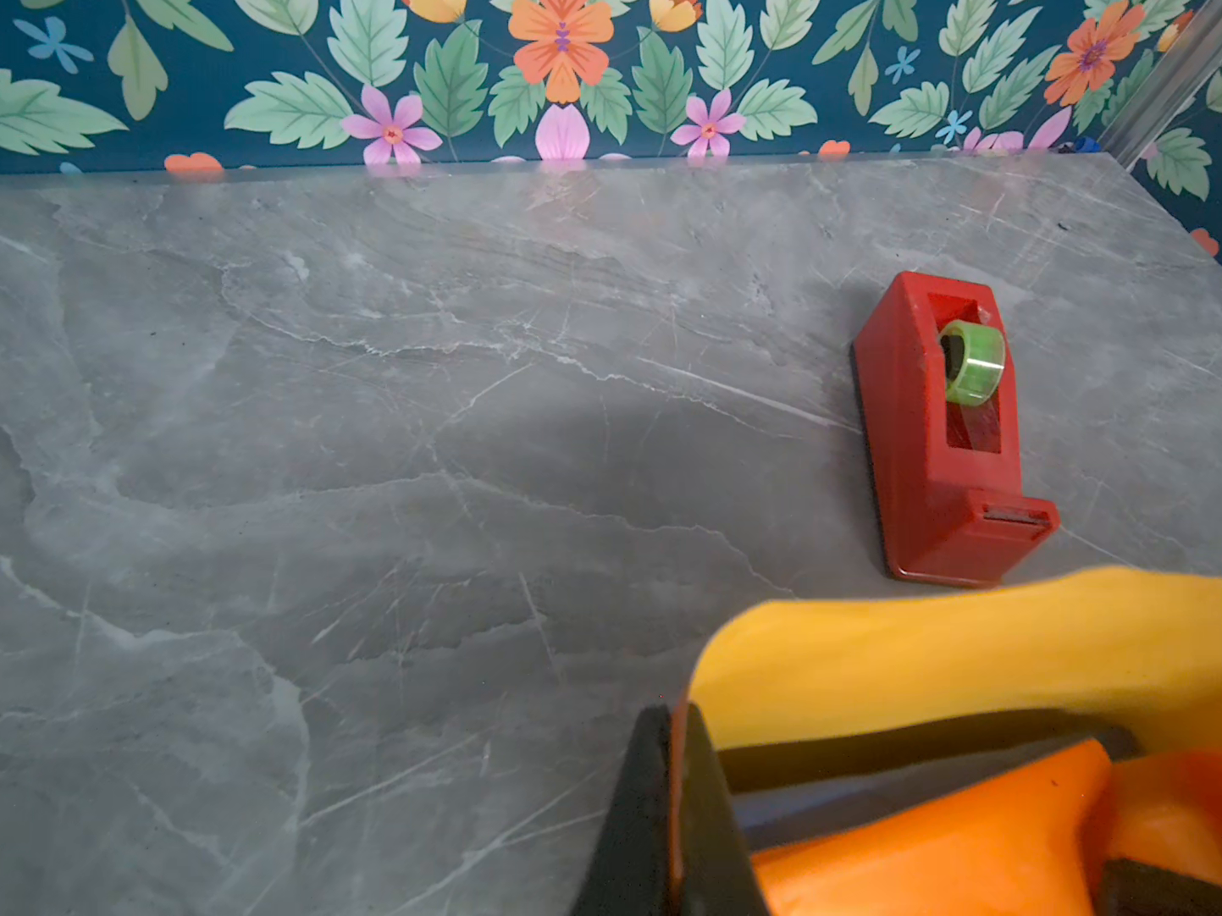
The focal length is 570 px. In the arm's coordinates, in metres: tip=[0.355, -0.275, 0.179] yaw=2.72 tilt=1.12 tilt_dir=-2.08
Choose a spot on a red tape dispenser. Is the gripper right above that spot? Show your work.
Red tape dispenser: pixel (948, 436)
Spot straight below the gripper: (608, 811)
Offset right in the image: about 0.157 m
Offset up in the image: about 0.146 m
Image right, in the arm's axes = (cos(yaw), sin(yaw)) = (cos(2.72), sin(2.72)) = (-0.912, 0.409)
Image up, in the arm's axes = (-sin(yaw), cos(yaw)) = (-0.409, -0.912)
Move = offset right * image right + offset up * image up = 0.157 * (-0.912, 0.409) + 0.146 * (-0.409, -0.912) = (-0.203, -0.069) m
Target = tip + move = (0.355, -0.275) + (-0.203, -0.069) = (0.152, -0.344) m
Length of the move = sqrt((-0.203)^2 + (-0.069)^2) = 0.214 m
Lined up (within 0.02 m)? 0.214 >= 0.02, so no
